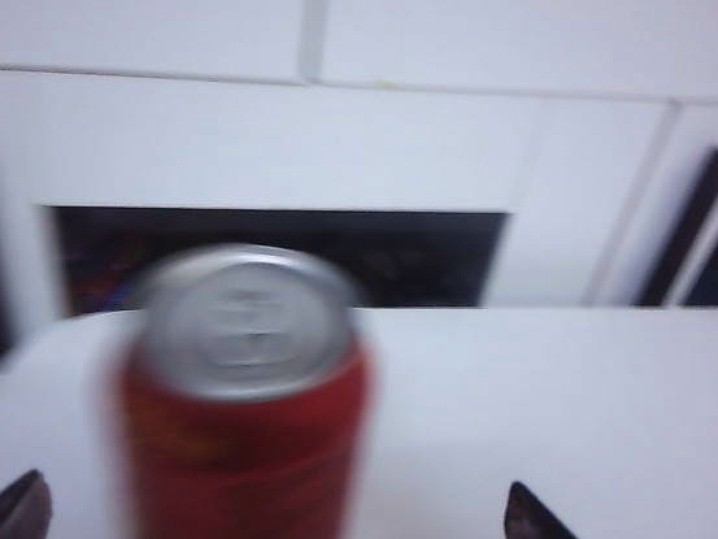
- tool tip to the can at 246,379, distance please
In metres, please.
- 0.035 m
